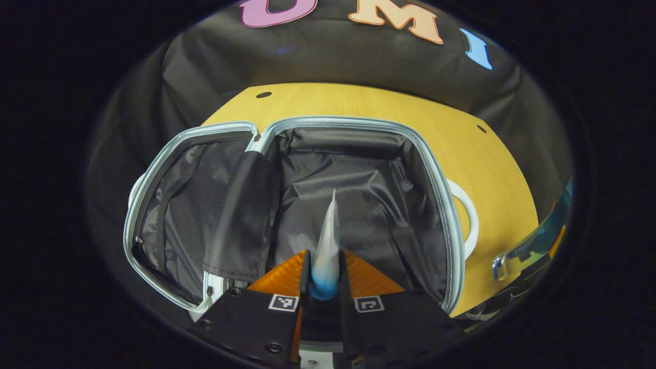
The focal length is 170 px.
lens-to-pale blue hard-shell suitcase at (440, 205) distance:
15.4 cm.
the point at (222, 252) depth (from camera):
11.8 cm.
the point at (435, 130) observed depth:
36.1 cm.
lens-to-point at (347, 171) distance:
24.7 cm.
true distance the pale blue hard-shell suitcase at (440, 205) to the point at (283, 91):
55.7 cm.
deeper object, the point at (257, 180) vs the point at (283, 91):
The point at (283, 91).
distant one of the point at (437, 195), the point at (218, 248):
The point at (437, 195).
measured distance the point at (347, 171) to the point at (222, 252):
20.4 cm.
